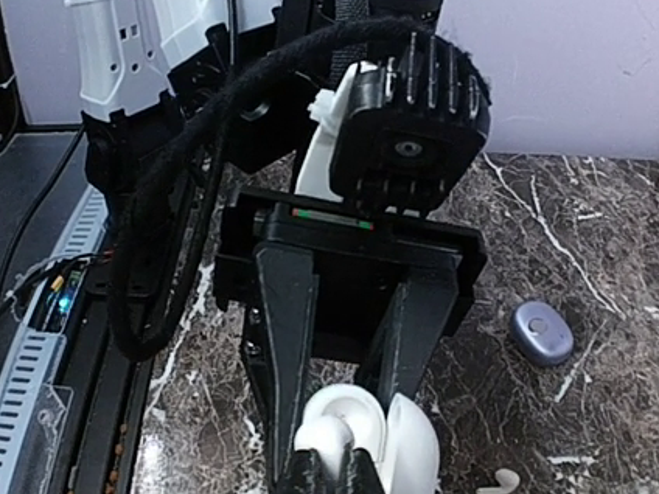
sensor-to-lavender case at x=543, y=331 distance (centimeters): 41.4
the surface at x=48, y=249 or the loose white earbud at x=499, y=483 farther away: surface at x=48, y=249
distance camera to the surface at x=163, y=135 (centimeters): 42.5
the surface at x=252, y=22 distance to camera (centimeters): 26.9
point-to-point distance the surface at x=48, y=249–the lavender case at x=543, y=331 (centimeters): 46.7
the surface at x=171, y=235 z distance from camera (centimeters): 46.5
